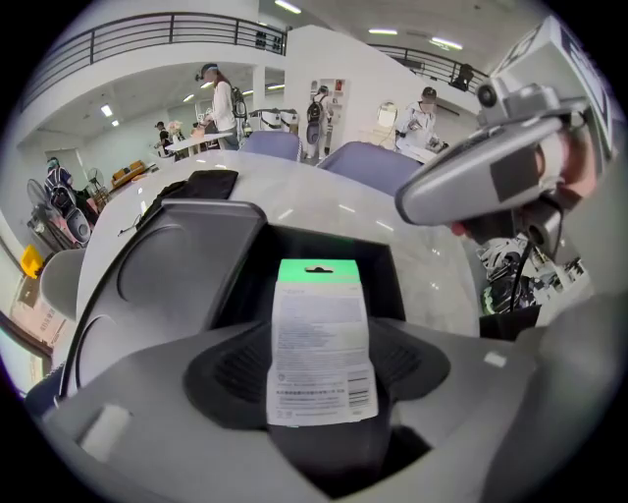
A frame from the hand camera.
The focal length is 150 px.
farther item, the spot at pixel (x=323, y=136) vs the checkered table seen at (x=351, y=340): Not in view.
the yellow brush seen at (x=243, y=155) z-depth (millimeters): No yellow brush in this image.
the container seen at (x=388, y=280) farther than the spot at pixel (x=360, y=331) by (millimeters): 24
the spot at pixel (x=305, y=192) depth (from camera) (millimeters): 305
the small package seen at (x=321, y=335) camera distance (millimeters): 89
